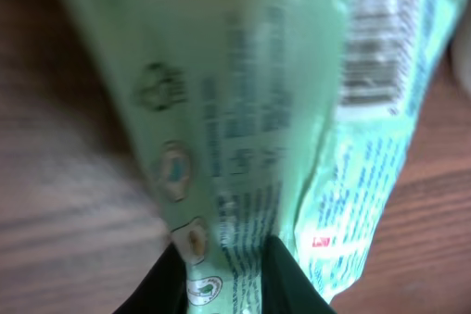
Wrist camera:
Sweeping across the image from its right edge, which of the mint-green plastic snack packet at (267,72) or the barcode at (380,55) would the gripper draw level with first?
the barcode
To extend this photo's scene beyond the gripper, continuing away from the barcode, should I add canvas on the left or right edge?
left
